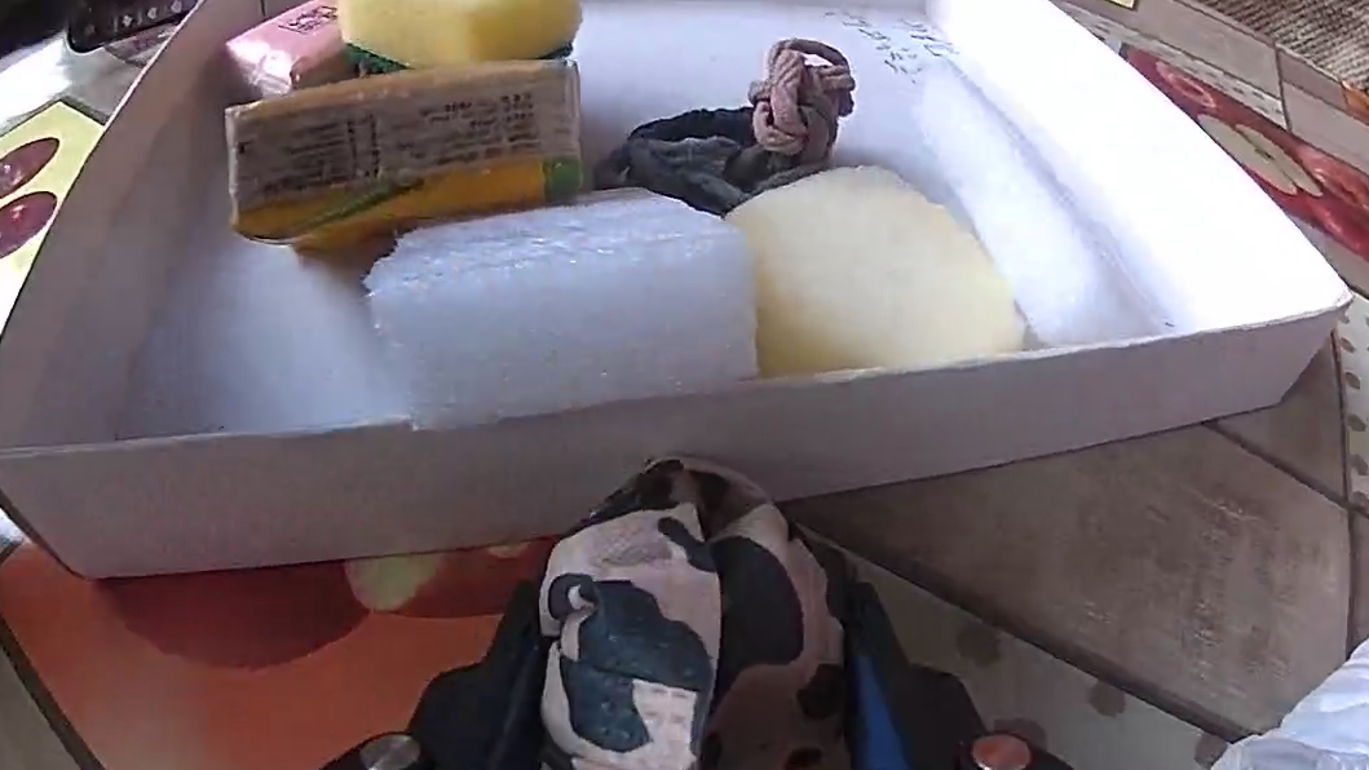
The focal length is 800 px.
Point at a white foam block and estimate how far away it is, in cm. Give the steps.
Location: (614, 295)
Endpoints: (378, 332), (753, 278)
Size in pixels = √((753 - 378)² + (332 - 278)²) = 379 px
Actual size ≈ 4.8 cm
Depth = focal length × actual size / size in pixels = 800 × 4.8 / 379 = 10.1 cm
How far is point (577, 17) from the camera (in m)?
0.198
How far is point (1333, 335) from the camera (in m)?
0.209
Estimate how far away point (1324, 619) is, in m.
0.139
